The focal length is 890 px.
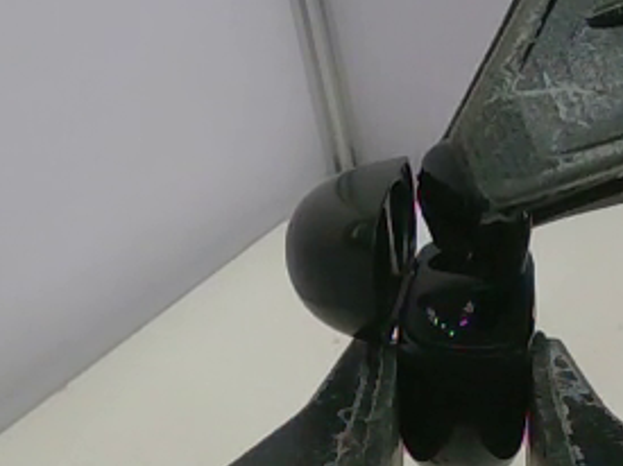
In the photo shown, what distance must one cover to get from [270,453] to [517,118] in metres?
0.063

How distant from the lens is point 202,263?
893 mm

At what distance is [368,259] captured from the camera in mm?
129

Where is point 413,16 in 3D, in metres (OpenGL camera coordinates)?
(0.107, 0.223, -0.919)

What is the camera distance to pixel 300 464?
92 millimetres

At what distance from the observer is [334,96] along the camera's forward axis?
3.317 feet

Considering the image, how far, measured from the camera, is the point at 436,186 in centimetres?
13.5

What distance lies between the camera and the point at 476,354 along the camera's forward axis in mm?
127

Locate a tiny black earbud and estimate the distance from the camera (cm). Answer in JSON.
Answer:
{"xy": [481, 229], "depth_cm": 13.6}

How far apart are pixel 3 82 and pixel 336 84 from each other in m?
0.392

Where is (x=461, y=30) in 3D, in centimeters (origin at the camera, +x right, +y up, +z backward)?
(15.2, 20.5, -89.3)

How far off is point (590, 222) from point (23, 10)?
504 mm

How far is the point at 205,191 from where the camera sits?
88.8 cm

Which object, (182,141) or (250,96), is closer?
(182,141)

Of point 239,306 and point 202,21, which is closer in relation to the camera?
point 239,306

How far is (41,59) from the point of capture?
739mm

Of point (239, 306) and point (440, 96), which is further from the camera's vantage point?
point (440, 96)

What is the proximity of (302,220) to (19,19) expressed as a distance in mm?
642

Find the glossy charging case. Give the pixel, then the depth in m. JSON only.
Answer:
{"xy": [463, 430], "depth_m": 0.130}
